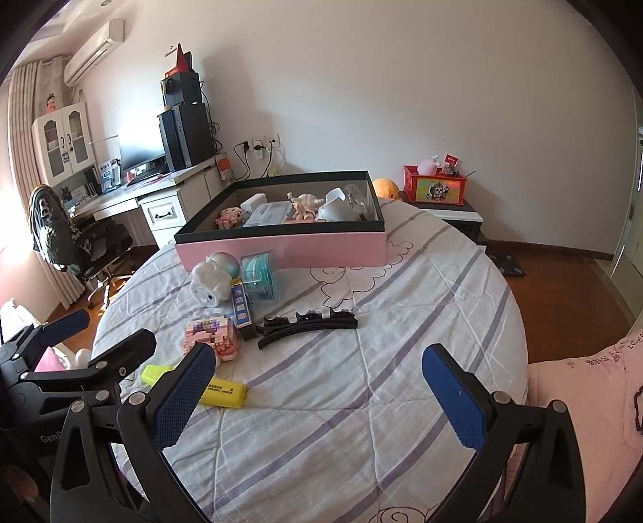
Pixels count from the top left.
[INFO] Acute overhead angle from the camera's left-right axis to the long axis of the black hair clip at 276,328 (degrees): 12 degrees
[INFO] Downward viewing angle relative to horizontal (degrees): 34 degrees
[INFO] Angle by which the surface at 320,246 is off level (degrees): 89 degrees
